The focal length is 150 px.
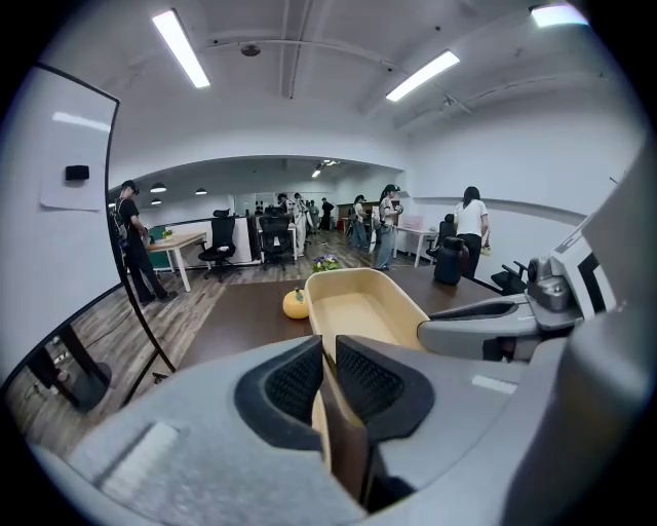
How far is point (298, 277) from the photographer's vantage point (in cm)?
244.4

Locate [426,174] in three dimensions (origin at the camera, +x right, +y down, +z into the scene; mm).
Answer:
(2092, -1862, 2678)

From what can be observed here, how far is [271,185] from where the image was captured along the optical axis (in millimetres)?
4891

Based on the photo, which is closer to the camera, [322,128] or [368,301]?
[368,301]

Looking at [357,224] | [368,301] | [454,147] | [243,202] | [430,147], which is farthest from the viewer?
[243,202]

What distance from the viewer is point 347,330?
0.508ft

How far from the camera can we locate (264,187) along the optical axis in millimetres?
4848

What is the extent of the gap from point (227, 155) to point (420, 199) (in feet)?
13.204

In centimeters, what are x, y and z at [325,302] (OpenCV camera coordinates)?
(-0.2, 4.8, 18.0)

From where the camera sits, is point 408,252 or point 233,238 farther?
point 408,252

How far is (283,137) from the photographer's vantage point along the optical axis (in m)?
2.294

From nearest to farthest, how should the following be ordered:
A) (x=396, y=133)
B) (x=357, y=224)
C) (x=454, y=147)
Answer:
1. (x=454, y=147)
2. (x=396, y=133)
3. (x=357, y=224)

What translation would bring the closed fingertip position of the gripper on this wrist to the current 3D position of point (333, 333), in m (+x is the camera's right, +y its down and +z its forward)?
(-0.002, 0.020, 0.041)

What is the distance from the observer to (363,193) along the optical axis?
17.038 ft

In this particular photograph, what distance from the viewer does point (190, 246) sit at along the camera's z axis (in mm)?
2358

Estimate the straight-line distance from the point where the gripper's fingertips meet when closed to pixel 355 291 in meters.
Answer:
0.092

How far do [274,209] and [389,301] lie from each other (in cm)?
247.9

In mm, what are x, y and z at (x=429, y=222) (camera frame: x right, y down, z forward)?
(2211, -863, 2940)

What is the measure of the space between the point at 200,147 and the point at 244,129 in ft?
2.844

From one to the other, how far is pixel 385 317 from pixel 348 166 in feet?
21.996

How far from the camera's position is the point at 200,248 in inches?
95.88

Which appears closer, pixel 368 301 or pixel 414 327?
pixel 414 327

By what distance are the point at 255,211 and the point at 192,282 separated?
3717 millimetres

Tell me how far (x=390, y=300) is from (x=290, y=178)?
5.847 meters

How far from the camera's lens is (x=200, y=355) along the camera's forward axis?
0.897 feet

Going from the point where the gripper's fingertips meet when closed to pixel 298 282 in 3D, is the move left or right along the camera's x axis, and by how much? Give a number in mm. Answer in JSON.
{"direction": "left", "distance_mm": 136}

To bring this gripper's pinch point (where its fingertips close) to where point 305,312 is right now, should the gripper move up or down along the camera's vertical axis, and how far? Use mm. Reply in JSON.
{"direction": "down", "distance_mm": 91}
